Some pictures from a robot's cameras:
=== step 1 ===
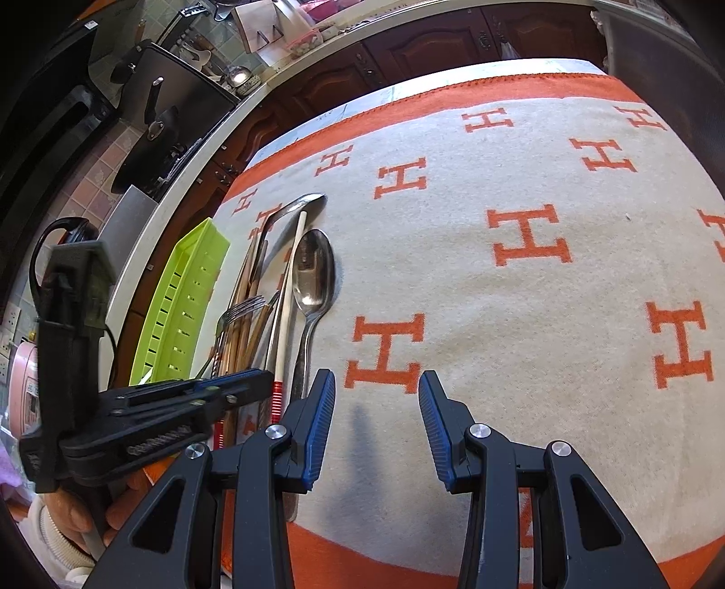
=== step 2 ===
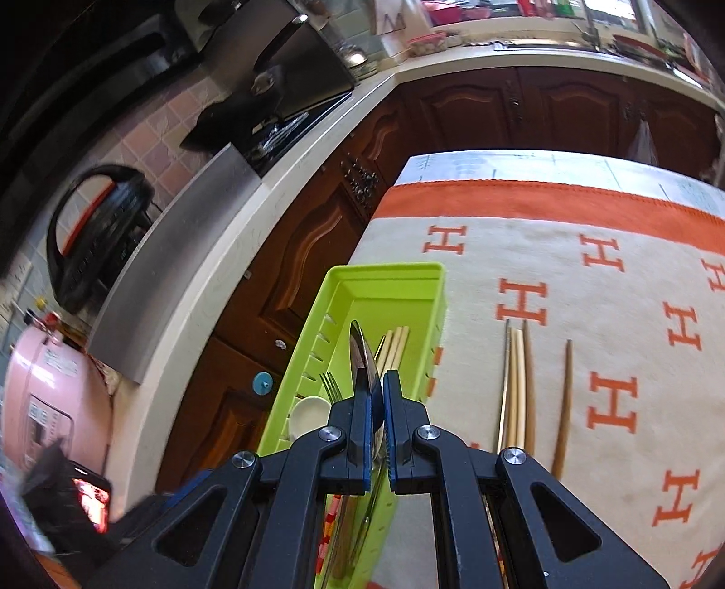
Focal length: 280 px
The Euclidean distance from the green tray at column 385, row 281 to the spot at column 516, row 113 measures 739 mm.
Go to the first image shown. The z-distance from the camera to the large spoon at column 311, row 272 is 190 mm.
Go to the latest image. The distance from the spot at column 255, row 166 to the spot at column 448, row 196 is 359 mm.
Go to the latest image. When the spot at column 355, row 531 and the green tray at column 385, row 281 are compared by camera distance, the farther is the green tray at column 385, row 281.
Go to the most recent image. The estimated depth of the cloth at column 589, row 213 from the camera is 232 mm.
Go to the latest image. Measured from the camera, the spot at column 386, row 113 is 609 mm away.
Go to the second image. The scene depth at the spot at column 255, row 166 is 438 mm.
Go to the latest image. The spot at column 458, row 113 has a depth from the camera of 655 mm.
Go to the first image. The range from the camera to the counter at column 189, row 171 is 466 mm.
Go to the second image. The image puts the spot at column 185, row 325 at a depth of 262 mm.
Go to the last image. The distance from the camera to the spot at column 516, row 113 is 573 mm.
